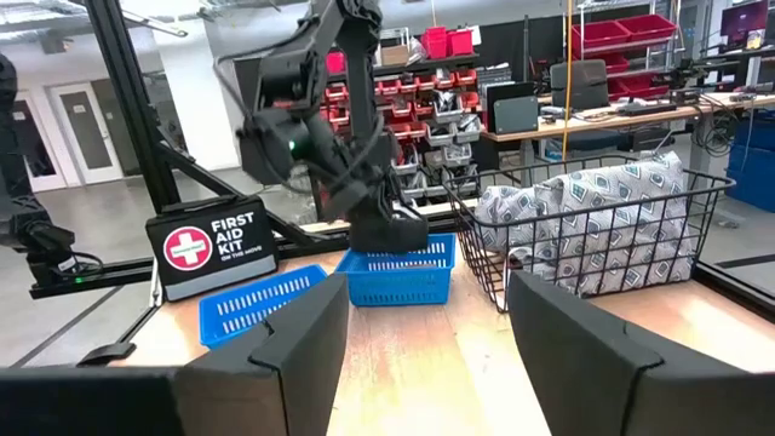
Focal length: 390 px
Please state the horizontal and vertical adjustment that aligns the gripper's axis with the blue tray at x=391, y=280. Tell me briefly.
Move the gripper 0.010 meters left and 0.181 meters down.

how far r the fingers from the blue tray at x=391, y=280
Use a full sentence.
From the fingertips, the distance to the blue tray at x=391, y=280 comes to 0.374 meters.

